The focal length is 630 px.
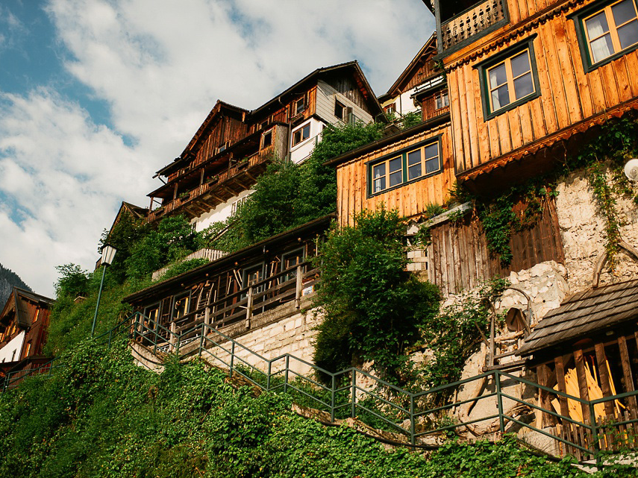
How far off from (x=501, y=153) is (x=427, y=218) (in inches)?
111

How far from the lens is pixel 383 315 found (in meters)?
14.4

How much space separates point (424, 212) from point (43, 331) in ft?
90.5

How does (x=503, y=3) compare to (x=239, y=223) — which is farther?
(x=239, y=223)

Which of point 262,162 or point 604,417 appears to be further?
point 262,162

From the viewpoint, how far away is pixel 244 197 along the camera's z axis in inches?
1399

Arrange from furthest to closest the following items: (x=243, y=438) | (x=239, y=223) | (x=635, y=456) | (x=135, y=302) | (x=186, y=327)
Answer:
1. (x=239, y=223)
2. (x=135, y=302)
3. (x=186, y=327)
4. (x=243, y=438)
5. (x=635, y=456)

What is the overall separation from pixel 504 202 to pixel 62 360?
1433 cm

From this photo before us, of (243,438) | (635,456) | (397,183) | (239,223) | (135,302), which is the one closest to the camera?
(635,456)

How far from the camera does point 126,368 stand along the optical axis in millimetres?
17511

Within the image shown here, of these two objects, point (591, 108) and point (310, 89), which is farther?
point (310, 89)

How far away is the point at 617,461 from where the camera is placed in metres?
8.34

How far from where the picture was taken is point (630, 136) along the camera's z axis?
12.7 m

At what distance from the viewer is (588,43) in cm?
1391

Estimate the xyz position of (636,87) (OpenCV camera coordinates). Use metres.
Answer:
(6.30, -3.00, 12.69)

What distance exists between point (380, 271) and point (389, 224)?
211 cm

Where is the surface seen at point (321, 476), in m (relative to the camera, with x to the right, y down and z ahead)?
(0.04, 3.98, 10.66)

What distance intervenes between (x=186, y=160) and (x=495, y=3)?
31.7 m

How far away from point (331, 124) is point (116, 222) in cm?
1687

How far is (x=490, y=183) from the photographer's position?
1473 centimetres

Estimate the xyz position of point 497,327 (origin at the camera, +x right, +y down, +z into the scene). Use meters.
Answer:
(3.67, 1.83, 13.13)

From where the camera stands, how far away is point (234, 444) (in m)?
12.1

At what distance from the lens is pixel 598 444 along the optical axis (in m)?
8.68
